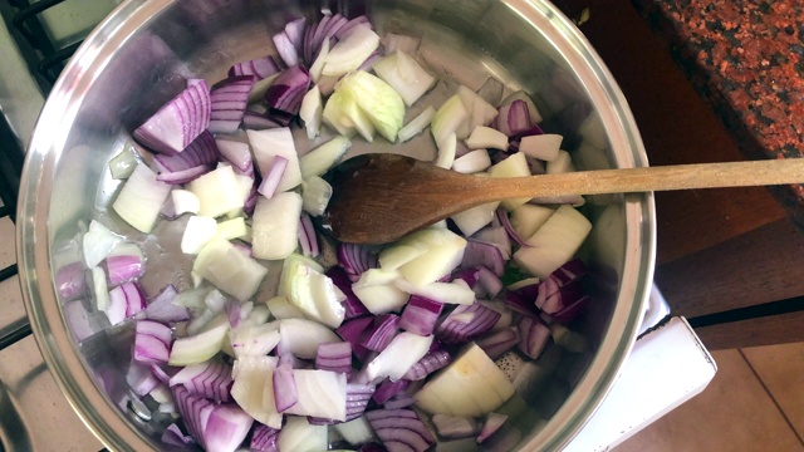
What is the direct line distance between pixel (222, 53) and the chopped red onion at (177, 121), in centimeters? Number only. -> 4.7
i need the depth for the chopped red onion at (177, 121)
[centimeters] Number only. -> 39.5
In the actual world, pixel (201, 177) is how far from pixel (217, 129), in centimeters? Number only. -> 2.5
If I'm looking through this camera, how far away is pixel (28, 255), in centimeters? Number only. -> 35.6
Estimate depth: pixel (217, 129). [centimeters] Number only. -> 41.5
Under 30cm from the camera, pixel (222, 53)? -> No.
